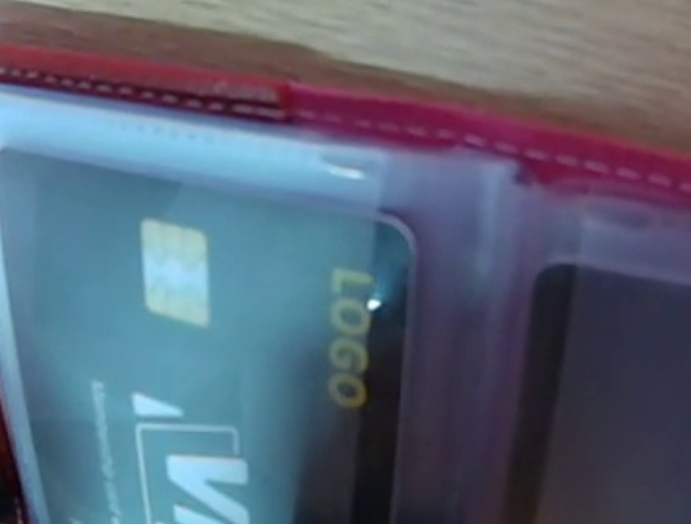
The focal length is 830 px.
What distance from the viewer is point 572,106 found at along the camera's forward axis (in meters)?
0.073

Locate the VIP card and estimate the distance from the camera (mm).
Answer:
[167,377], 97 mm

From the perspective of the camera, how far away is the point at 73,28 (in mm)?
95

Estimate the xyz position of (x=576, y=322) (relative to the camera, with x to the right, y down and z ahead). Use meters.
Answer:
(0.021, 0.006, 0.075)

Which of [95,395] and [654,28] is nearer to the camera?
[654,28]

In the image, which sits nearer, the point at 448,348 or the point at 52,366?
the point at 448,348

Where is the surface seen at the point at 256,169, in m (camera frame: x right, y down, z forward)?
(-0.009, -0.009, 0.081)

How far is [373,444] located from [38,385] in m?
0.050

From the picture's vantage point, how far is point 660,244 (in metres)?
0.069

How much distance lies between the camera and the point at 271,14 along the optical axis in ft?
0.271

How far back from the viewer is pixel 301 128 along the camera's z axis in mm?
80

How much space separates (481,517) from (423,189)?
3.7 cm

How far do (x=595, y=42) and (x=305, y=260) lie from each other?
0.115 ft

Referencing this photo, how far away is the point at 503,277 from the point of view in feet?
0.249

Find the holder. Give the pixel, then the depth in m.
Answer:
(503, 140), 0.074 m

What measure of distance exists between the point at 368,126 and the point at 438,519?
44mm

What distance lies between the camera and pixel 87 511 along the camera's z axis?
4.53 inches

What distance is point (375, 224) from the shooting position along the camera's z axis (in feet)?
0.257

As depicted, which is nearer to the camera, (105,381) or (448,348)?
(448,348)
